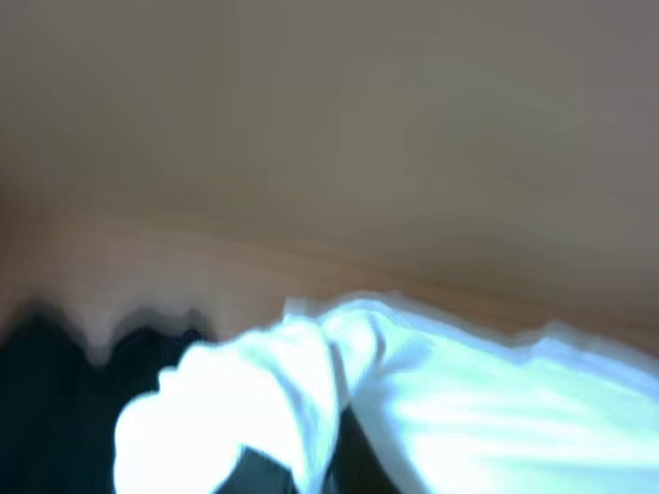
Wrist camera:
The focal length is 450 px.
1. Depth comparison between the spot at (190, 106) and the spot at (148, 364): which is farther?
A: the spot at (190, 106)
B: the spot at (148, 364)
B: the spot at (148, 364)
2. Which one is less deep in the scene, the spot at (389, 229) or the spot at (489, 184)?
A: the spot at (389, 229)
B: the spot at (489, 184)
B: the spot at (489, 184)
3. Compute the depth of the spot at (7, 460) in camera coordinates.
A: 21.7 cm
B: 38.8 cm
B: 38.8 cm
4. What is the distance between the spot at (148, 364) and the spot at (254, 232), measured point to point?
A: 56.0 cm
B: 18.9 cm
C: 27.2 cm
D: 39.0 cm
B: 18.9 cm
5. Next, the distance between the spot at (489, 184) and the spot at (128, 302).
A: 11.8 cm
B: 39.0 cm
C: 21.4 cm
B: 39.0 cm
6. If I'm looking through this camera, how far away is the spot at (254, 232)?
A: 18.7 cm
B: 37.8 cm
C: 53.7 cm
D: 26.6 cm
C: 53.7 cm
